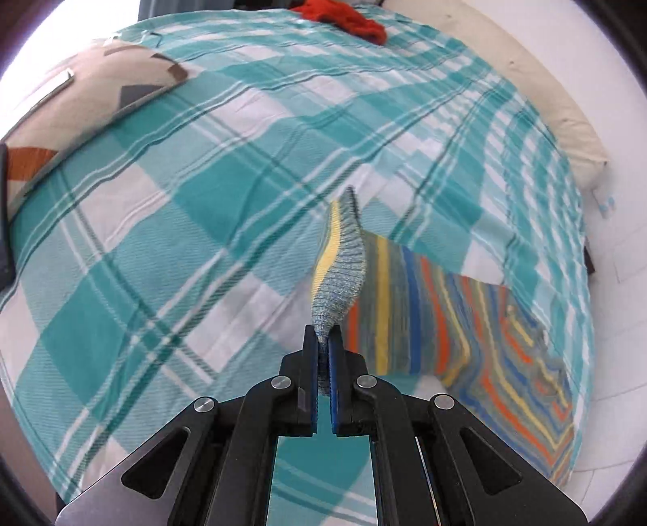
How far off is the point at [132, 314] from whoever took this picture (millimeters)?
It's roughly 134mm from the lens.
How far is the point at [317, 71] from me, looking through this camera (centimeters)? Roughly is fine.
Maybe 34cm.
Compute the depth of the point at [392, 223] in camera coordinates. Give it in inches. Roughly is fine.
The depth is 9in.
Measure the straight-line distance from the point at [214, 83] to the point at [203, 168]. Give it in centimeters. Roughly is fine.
Straight line: 16cm.
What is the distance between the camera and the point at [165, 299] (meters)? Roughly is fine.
Somewhere near 0.15m.
